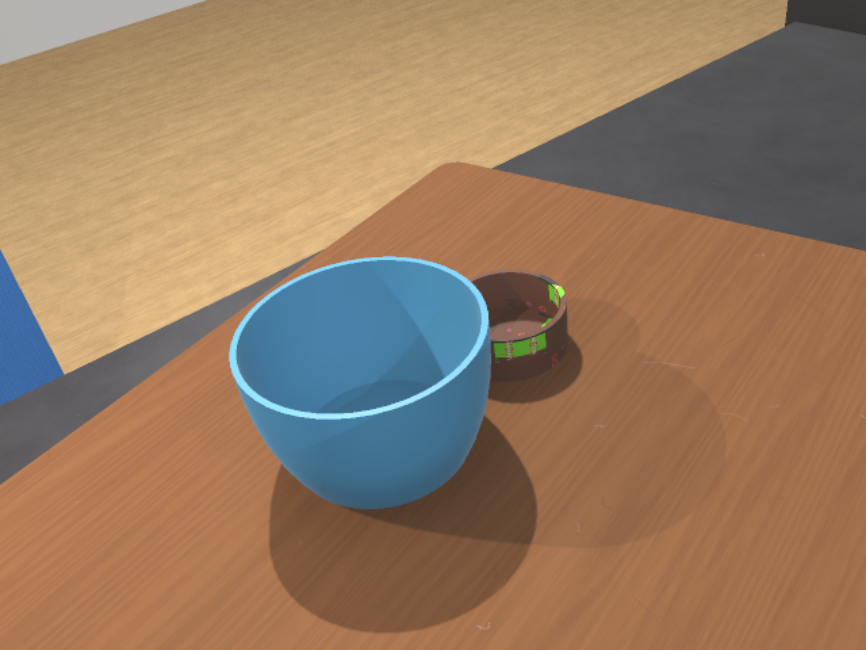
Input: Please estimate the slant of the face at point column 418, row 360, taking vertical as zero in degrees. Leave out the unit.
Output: 20
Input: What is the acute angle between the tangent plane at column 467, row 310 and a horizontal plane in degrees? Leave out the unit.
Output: 87
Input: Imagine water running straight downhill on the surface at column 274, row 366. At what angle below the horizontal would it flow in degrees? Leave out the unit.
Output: 81
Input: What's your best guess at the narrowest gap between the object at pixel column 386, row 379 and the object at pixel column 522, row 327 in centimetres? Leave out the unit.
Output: 1
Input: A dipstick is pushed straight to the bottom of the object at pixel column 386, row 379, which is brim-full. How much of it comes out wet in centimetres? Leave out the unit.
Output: 8
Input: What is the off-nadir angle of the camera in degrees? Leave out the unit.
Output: 53
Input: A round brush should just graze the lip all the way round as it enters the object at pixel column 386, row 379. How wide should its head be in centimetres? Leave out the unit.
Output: 12
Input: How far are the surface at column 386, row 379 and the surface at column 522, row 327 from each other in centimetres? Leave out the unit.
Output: 9
